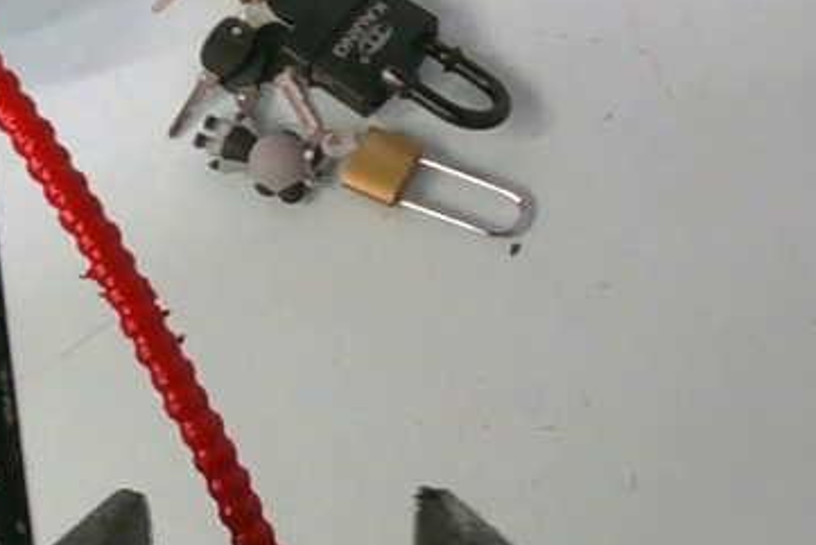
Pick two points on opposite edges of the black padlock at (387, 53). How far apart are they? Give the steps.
Physical size ≈ 5.4 cm
Edge pixels: (349, 107), (420, 7)
Size in pixels = √((420 - 349)² + (107 - 7)²) = 123 px
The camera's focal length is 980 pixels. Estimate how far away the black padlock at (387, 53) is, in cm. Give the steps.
Distance = focal length · physical size / size in pixels = 980 · 5.4 / 123 = 43.0 cm
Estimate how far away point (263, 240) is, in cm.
43.5
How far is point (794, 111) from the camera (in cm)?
40.0
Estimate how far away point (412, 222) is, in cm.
42.2
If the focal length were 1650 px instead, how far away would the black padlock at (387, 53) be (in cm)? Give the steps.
Distance = focal length · physical size / size in pixels = 1650 · 5.4 / 123 = 72.4 cm
